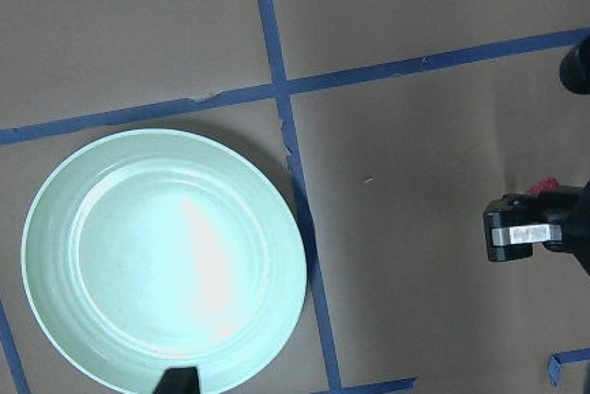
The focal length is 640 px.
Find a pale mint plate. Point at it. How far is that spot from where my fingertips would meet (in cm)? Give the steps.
Where the fingertips would meet: at (390, 382), depth ≈ 15.9 cm
Pale mint plate: at (162, 250), depth ≈ 45.9 cm
Ahead = object depth - fingertip depth = 45.9 - 15.9 = 30.0 cm
Right of the fingertips ≈ -14.2 cm
Down from the fingertips ≈ -2.2 cm
Total distance = √(ahead² + right² + down²) = √(30.0² + (-14.2)² + (-2.2)²) = 33.3 cm
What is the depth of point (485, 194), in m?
0.458
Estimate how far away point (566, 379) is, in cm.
49.8
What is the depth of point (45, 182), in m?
0.427
